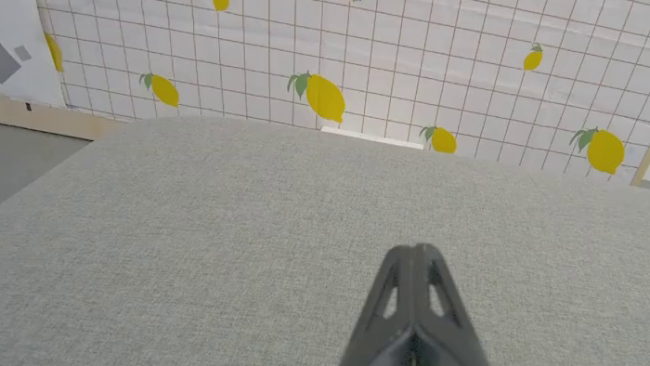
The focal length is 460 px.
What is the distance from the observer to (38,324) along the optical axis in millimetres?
238

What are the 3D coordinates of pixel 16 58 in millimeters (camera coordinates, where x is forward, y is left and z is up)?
(1065, 641, 256)

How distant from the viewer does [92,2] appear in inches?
37.93

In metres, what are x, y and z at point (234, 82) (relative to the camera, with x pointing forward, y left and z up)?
(0.981, 0.180, 0.202)

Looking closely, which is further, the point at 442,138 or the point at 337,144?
the point at 442,138

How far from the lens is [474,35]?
829 millimetres

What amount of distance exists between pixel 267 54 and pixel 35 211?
663mm

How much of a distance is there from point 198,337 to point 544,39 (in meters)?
0.807

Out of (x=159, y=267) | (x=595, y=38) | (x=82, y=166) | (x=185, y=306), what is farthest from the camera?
(x=595, y=38)

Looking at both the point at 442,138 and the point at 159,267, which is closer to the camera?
the point at 159,267

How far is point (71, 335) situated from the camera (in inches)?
9.04

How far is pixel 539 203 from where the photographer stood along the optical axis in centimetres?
35.1

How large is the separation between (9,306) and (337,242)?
0.176 m

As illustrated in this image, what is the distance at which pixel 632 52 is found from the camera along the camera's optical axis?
0.772 m

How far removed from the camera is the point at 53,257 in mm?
284

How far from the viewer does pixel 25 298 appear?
25.4 cm

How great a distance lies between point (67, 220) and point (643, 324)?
36.5 centimetres

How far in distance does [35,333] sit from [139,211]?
0.350ft

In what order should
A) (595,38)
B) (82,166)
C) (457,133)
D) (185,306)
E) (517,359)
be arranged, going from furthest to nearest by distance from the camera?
1. (457,133)
2. (595,38)
3. (82,166)
4. (185,306)
5. (517,359)

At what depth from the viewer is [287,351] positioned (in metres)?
0.218

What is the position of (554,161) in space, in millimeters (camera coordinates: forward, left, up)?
(891, -470, 49)

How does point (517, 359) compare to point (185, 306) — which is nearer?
point (517, 359)

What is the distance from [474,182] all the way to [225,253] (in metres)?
0.213
